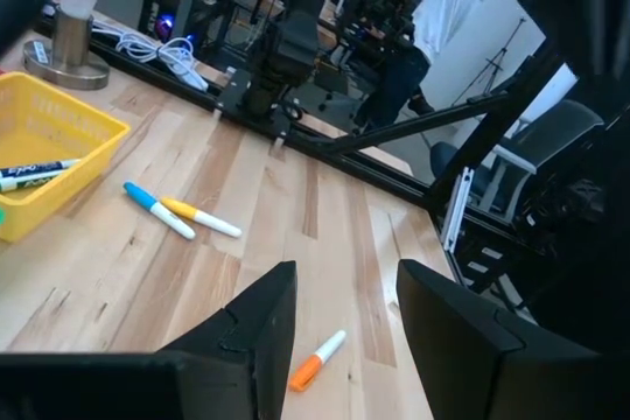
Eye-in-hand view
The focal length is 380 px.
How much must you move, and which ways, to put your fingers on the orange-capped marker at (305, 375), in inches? left by 0.8 inches; down by 7.0 inches; forward by 6.0 inches
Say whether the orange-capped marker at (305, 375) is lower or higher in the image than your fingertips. lower
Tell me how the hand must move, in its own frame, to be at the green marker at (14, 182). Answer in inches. left by 10.5 inches; down by 1.1 inches; forward by 8.2 inches
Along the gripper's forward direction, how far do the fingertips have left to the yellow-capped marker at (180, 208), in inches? roughly 10.6 inches
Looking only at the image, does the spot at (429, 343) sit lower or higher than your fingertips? lower
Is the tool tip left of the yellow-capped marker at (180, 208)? nope
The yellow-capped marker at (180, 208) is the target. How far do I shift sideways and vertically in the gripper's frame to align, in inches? left by 5.9 inches; down by 2.8 inches
